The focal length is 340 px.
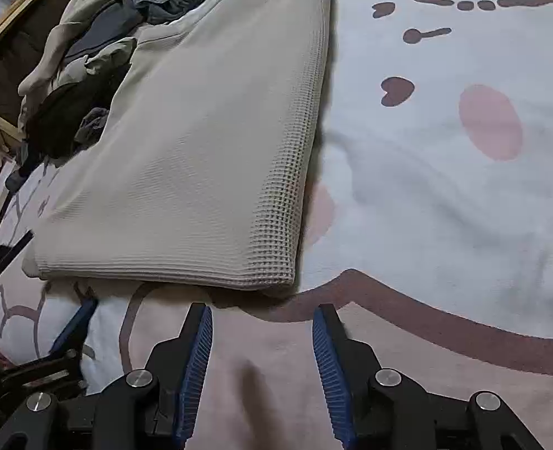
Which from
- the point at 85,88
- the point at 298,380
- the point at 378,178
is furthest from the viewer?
the point at 85,88

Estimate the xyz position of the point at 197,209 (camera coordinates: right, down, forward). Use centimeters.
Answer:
(-4.6, -0.9, 19.6)

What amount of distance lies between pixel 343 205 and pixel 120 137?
261 mm

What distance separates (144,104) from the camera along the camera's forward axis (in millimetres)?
337

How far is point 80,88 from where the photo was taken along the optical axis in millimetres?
423

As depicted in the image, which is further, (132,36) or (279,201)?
(132,36)

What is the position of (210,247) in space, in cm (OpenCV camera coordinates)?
(-3.4, 1.2, 17.6)

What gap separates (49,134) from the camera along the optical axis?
45.0 cm

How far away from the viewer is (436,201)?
136mm

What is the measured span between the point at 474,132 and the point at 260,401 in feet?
0.52

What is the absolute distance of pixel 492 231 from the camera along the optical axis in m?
0.12

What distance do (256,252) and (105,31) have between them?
0.57 metres

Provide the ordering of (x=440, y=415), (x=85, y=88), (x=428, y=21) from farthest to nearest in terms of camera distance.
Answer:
(x=85, y=88)
(x=428, y=21)
(x=440, y=415)

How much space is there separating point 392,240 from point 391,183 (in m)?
0.03

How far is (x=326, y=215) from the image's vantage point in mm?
164

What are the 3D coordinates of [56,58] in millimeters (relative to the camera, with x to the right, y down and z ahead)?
(-410, -314, 492)

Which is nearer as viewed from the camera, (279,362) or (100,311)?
(279,362)

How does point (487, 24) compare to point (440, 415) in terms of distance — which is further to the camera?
point (487, 24)

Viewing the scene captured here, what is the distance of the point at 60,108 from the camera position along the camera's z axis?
426mm

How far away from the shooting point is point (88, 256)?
8.74 inches

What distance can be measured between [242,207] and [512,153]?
0.14 m

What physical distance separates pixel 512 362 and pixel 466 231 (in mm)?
55

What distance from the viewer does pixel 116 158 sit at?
292 mm
